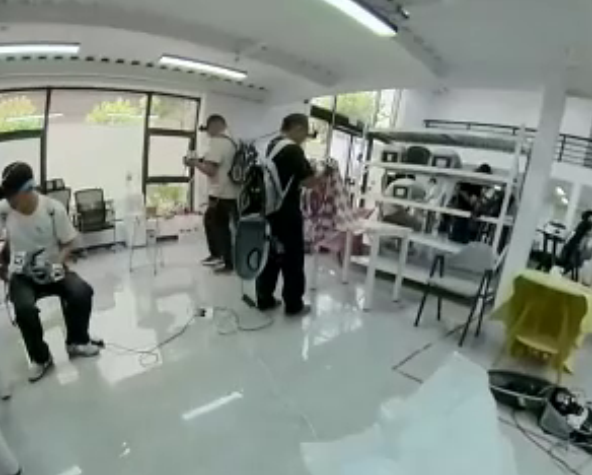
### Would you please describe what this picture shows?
Several people, some wearing headgear and backpacks, are standing or sitting in a bright white room with shelves, chairs, tables and cables on a shiny floor.

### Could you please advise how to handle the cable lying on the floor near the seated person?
Lift it gently, without tugging.

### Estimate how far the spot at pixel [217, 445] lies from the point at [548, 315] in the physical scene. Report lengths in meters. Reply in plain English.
approx 2.22 m

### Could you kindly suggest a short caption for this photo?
People with wearable gear at work in a bright indoor space.

